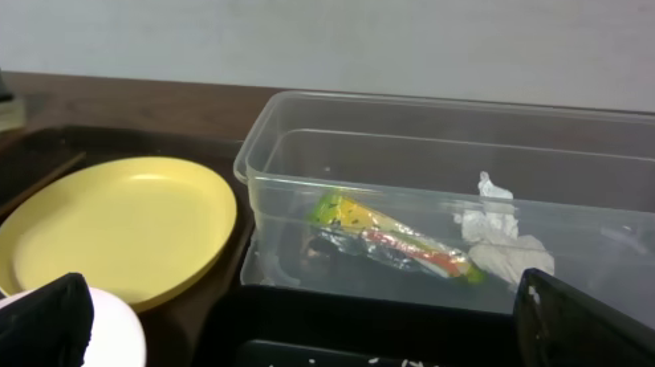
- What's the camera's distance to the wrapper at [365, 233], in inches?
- 11.1in, roughly.
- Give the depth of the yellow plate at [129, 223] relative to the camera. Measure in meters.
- Depth: 0.365m.
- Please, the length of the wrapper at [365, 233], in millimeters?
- It's 106mm long.
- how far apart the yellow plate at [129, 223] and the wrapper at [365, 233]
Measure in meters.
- About 0.205m apart.
